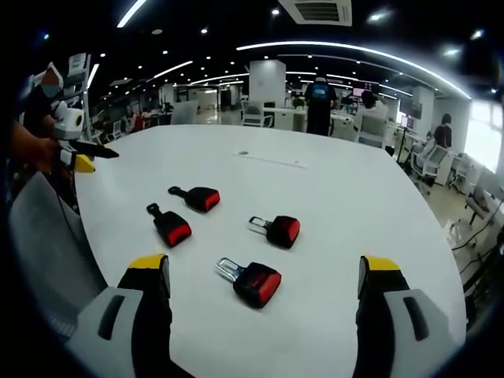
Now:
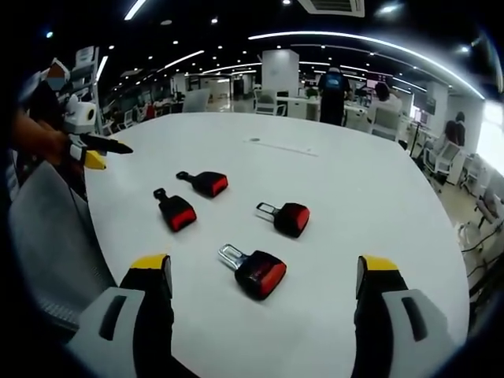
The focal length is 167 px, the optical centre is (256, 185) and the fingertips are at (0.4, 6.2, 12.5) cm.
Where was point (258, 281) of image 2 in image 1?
[255, 291]
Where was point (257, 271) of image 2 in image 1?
[254, 281]
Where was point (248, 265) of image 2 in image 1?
[245, 277]
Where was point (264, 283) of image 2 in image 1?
[262, 292]
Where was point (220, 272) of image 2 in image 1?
[218, 284]
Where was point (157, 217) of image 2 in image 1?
[152, 233]
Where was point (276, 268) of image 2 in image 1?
[272, 278]
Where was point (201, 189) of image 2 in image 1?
[193, 204]
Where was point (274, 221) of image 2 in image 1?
[266, 234]
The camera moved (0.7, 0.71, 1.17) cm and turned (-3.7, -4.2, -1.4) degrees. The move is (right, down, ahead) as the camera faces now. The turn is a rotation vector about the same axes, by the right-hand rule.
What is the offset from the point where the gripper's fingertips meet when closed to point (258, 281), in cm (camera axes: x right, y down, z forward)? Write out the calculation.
In image 1: (255, 291)
Lens distortion: too large to triangulate
Depth by eye ≈ 16.2 cm
Right of the camera ≈ 0.2 cm
Down from the camera ≈ 10.6 cm
Offset = (right, down, depth) - fingertips = (0.2, 10.6, 16.2) - (0.4, 6.2, 12.5) = (-0.2, 4.4, 3.7) cm
Between the fingers? no
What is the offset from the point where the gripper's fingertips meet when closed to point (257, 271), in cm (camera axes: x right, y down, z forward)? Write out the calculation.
In image 1: (254, 281)
Lens distortion: too large to triangulate
Depth by eye ≈ 17.2 cm
Right of the camera ≈ 0.0 cm
Down from the camera ≈ 9.7 cm
Offset = (right, down, depth) - fingertips = (0.0, 9.7, 17.2) - (0.4, 6.2, 12.5) = (-0.4, 3.5, 4.7) cm
Between the fingers? no
